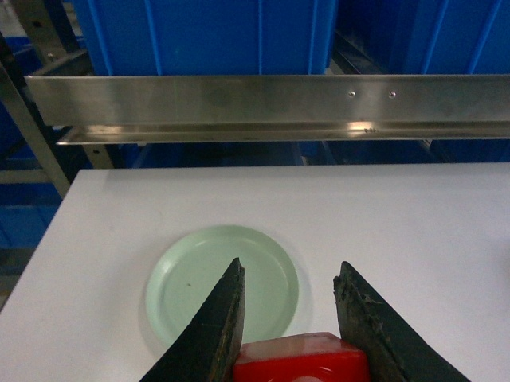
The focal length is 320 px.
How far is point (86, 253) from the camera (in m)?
0.44
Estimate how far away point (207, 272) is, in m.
0.41
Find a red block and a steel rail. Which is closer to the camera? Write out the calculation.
Red block: pixel (303, 363), depth ≈ 7.2 cm
Steel rail: pixel (271, 103), depth ≈ 42.5 cm
Depths: 7.2 < 42.5
Closer: red block
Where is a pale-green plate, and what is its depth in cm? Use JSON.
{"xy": [191, 286], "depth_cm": 39.7}
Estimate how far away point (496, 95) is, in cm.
43.0
